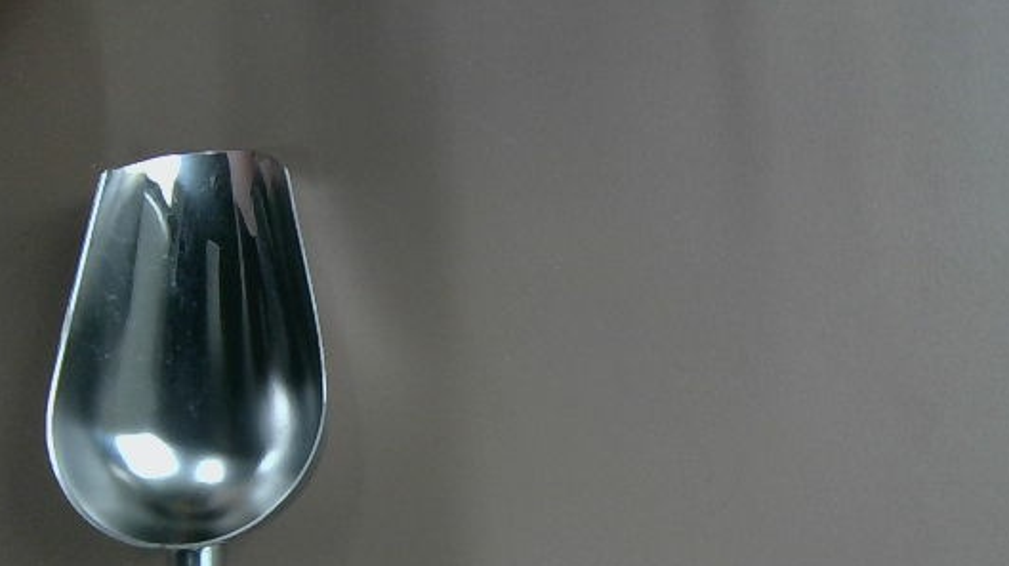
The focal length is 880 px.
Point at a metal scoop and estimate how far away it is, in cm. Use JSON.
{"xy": [189, 363], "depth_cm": 31.9}
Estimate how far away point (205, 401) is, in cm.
31.9
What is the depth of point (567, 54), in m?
0.341
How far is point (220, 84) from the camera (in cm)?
34.3
